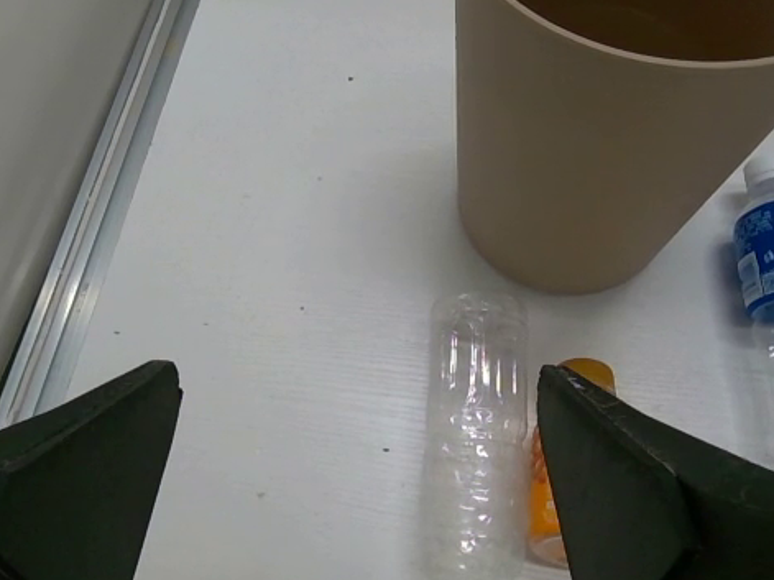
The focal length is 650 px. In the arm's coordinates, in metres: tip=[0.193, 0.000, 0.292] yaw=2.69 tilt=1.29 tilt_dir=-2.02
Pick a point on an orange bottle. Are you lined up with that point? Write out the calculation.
Orange bottle: pixel (544, 529)
Spot straight below the gripper: (382, 509)
Error right in the picture ~ 0.091 m
Error up in the picture ~ -0.016 m
Picture right, in the arm's axes = (cos(yaw), sin(yaw)) = (cos(2.69), sin(2.69)) = (-0.900, 0.436)
Picture up, in the arm's axes = (-sin(yaw), cos(yaw)) = (-0.436, -0.900)
Move = error right * picture right + error up * picture up = 0.091 * (-0.900, 0.436) + (-0.016) * (-0.436, -0.900) = (-0.075, 0.054) m
Goal = tip + move = (0.193, 0.000) + (-0.075, 0.054) = (0.118, 0.054) m
Length of the move = sqrt((-0.075)**2 + 0.054**2) = 0.092 m
Lined up (within 0.02 m)? 0.092 >= 0.02, so no
